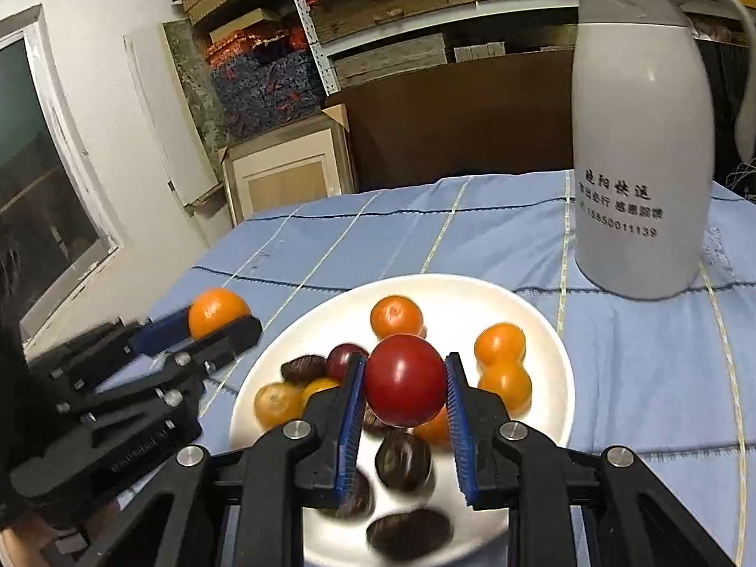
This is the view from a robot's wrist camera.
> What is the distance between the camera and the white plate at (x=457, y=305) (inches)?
12.4 inches
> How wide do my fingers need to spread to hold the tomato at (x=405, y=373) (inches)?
1.0 inches
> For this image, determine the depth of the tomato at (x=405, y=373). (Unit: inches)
4.2 inches
